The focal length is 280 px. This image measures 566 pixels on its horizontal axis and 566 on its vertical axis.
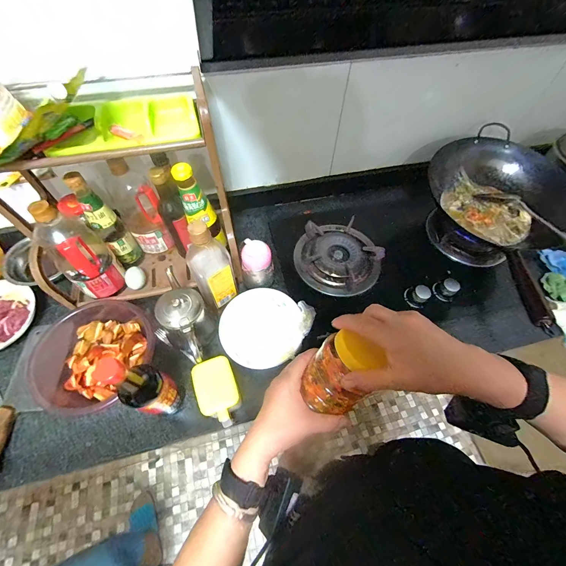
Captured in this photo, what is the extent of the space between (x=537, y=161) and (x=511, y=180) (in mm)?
61

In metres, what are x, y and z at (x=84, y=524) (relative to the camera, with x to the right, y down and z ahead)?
(-0.753, 0.918, 1.061)

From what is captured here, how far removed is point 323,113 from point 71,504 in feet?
5.390

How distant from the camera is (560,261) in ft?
2.401

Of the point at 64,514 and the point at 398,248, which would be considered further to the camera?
the point at 64,514

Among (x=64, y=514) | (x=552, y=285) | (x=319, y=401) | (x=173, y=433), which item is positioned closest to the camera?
(x=319, y=401)

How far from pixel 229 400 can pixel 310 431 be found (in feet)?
0.691

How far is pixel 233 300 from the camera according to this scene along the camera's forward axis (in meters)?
0.631

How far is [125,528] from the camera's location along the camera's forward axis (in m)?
1.070

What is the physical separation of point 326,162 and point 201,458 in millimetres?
1249

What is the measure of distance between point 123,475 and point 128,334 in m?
0.921

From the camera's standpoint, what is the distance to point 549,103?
2.951 ft

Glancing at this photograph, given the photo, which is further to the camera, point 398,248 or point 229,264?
point 398,248

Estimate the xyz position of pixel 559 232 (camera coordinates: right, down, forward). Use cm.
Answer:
(59.8, -10.9, 60.3)

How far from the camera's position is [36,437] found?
1.743ft

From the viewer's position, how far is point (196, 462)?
1176 mm

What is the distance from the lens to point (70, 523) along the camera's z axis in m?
1.064

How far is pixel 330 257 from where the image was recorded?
715mm

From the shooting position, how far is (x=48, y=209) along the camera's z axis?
18.92 inches

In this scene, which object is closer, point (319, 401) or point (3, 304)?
point (319, 401)

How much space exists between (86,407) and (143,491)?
85.4 cm

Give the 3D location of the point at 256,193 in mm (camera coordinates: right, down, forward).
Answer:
(-78, -259, 813)

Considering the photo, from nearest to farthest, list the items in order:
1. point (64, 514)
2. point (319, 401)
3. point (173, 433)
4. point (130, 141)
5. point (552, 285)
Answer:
1. point (319, 401)
2. point (130, 141)
3. point (173, 433)
4. point (552, 285)
5. point (64, 514)
